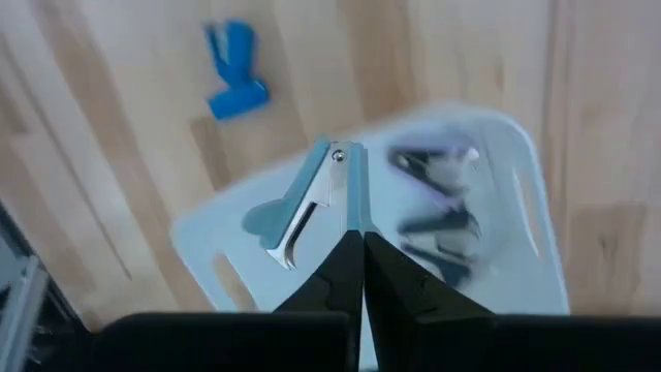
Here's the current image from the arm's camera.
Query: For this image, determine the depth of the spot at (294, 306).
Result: 60 mm
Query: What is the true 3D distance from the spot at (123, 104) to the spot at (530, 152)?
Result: 296 mm
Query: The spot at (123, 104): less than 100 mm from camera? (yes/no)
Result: no
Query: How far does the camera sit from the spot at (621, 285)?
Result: 246 mm
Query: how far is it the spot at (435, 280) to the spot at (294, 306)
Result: 31 mm
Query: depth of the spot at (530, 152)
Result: 218 mm
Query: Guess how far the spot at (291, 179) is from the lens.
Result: 256 mm
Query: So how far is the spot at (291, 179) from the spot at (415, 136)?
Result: 96 mm
